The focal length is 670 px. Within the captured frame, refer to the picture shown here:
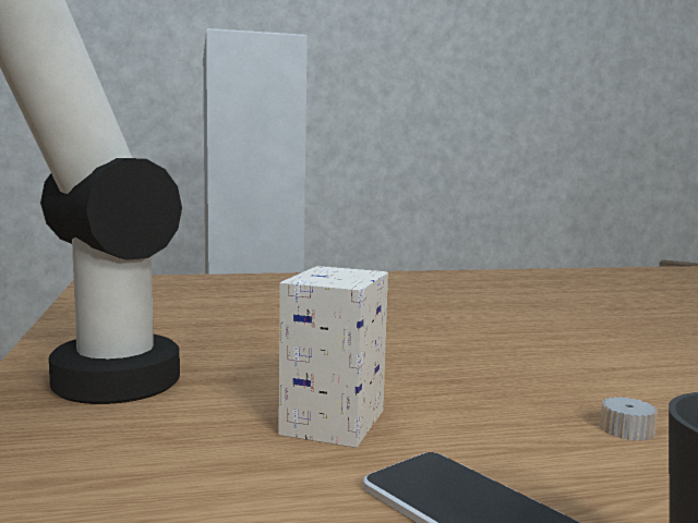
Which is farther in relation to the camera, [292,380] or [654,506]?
[292,380]

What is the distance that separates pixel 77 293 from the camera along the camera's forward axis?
0.60 m

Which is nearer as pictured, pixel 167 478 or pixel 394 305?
pixel 167 478

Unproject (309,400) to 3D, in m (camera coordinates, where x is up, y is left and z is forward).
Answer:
(-0.108, 0.031, 0.521)

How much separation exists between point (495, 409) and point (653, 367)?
0.24 metres

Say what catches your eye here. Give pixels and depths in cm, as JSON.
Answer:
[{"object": "gear", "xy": [628, 418], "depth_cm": 54.1}, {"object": "box", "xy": [332, 354], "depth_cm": 50.9}]

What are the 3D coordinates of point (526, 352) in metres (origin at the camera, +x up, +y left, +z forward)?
(-0.105, -0.205, 0.775)

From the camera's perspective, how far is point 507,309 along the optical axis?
0.98 m

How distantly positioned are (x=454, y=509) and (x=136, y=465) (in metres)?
0.23

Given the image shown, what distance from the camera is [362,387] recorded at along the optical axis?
0.52 m

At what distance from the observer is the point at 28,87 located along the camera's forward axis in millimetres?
534

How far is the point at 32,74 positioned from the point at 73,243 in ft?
0.49

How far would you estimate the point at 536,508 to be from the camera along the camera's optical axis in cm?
41.8

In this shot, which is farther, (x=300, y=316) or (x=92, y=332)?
(x=92, y=332)

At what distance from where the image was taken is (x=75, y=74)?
0.54 meters

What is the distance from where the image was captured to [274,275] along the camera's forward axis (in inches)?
47.53

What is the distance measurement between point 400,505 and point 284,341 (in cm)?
15.8

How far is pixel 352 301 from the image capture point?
497mm
